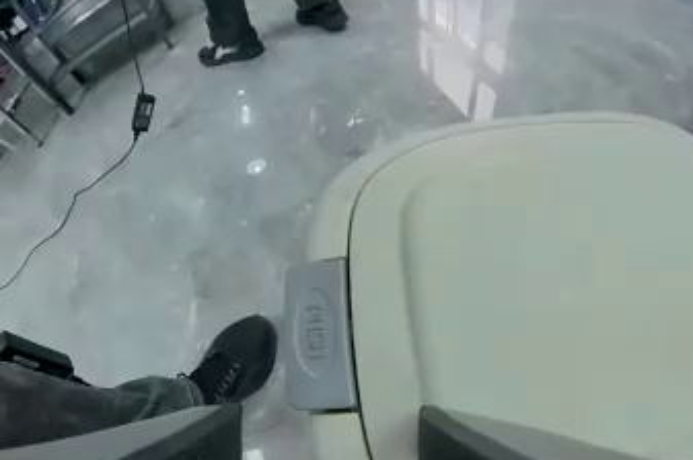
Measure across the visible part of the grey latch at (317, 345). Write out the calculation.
True span ≈ 6.1 cm
Endpoints: (311, 262), (323, 411)
Apparent span = √((323 - 311)² + (411 - 262)²) = 149 px
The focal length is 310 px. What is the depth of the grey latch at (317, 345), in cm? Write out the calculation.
Depth = focal length · true span / apparent span = 310 · 6.1 / 149 = 12.7 cm
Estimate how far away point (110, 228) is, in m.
0.803
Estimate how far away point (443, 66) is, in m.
0.750
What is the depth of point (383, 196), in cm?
12.6
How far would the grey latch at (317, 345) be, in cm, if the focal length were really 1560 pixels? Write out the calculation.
Depth = focal length · true span / apparent span = 1560 · 6.1 / 149 = 63.9 cm
